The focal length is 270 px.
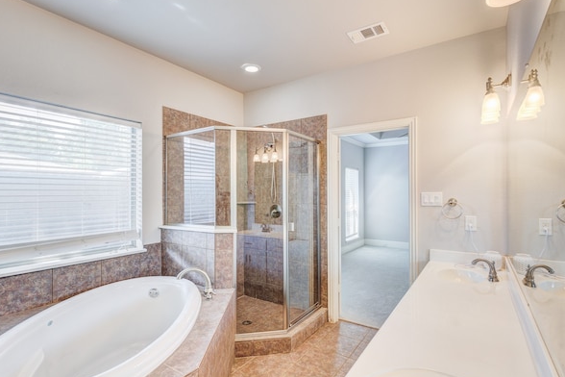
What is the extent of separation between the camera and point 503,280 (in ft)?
5.90

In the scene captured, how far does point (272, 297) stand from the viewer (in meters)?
2.88

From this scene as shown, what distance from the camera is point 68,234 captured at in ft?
6.79

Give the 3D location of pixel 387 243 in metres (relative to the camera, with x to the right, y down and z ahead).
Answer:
(2.68, 1.42, 6.93)

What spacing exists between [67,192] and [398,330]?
94.2 inches

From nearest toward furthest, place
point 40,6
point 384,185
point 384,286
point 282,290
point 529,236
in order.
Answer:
1. point 529,236
2. point 40,6
3. point 282,290
4. point 384,286
5. point 384,185

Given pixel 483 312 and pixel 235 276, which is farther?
pixel 235 276

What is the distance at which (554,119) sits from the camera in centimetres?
87

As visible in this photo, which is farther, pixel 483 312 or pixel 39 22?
pixel 39 22

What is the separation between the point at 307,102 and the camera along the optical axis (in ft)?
10.2

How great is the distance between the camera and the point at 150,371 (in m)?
1.21

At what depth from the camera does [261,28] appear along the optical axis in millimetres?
2198

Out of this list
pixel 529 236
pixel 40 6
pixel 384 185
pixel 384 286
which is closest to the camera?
pixel 529 236

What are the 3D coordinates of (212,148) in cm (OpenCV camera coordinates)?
(-69, -39, 270)

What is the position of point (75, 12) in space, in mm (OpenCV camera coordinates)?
(-1514, -1280, 1993)

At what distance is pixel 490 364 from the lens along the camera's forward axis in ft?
2.96

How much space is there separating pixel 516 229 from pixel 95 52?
3.31 metres

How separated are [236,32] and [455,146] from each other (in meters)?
2.05

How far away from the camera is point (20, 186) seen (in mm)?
1848

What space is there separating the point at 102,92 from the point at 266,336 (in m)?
2.50

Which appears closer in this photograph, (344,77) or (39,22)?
(39,22)

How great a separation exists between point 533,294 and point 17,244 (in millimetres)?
2913

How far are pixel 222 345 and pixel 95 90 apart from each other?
221 cm
